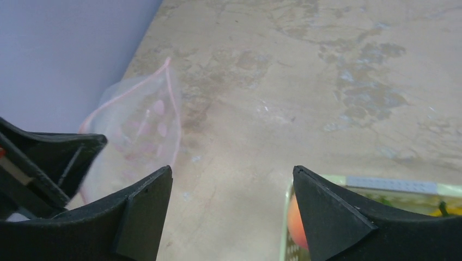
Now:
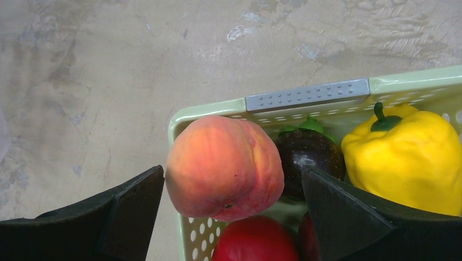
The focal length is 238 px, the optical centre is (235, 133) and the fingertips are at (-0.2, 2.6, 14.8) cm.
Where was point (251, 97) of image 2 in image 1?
[351, 177]
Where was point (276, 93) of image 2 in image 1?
[369, 178]
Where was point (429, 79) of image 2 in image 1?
out of view
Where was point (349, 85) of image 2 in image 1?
[422, 185]
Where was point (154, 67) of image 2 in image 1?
[264, 136]
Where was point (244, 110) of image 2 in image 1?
[344, 184]
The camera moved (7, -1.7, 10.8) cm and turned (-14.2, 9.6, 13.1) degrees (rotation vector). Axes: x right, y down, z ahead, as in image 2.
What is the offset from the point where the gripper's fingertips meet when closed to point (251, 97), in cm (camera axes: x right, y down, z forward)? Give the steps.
Match in image 1: (351, 177)
Lens distortion: small
Without the rotation = (351, 177) rotated by (14.2, -9.6, -13.1) degrees = (305, 96)
Shift in x = 305 − 251 = 54 px
Pixels from centre = 305 − 235 = 70 px
Depth = (focal length × move right − pixels from centre × move ahead) / shift = (238 × 7 − 70 × 10.8) / 54 = (1666 − 756) / 54 = 910 / 54 = 16.9 cm
Right of the camera = (x − centre x) × depth / focal length = (251 − 235) × 16.9 / 238 = 1.1 cm
Down from the camera = (y − centre y) × depth / focal length = (97 − 133) × 16.9 / 238 = -2.6 cm
Offset = (right, down, depth) − fingertips = (1.1, -2.6, 16.9) − (-0.2, 2.6, 14.8) = (1.3, -5.2, 2.1) cm
Between the fingers? no
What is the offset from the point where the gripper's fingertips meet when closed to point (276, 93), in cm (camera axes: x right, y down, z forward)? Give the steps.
Match in image 1: (369, 178)
Lens distortion: small
Without the rotation = (369, 178) rotated by (14.2, -9.6, -13.1) degrees = (320, 93)
Shift in x = 320 − 276 = 44 px
Pixels from centre = 320 − 235 = 85 px
Depth = (focal length × move right − pixels from centre × move ahead) / shift = (238 × 7 − 85 × 10.8) / 44 = (1666 − 918) / 44 = 748 / 44 = 17.0 cm
Right of the camera = (x − centre x) × depth / focal length = (276 − 235) × 17.0 / 238 = 2.9 cm
Down from the camera = (y − centre y) × depth / focal length = (93 − 133) × 17.0 / 238 = -2.9 cm
Offset = (right, down, depth) − fingertips = (2.9, -2.9, 17.0) − (-0.2, 2.6, 14.8) = (3.1, -5.5, 2.2) cm
Between the fingers? no
